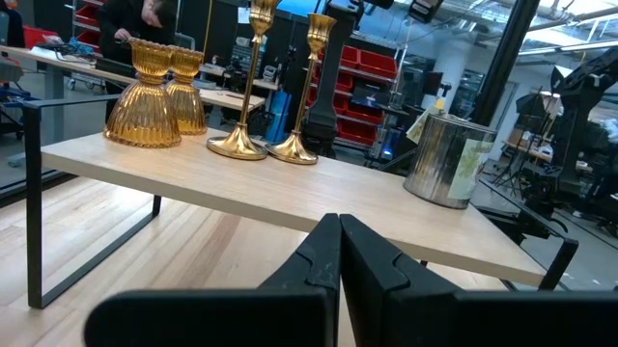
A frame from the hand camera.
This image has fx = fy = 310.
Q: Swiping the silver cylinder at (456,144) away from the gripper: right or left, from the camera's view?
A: right
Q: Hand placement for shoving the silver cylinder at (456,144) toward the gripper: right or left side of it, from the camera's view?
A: right
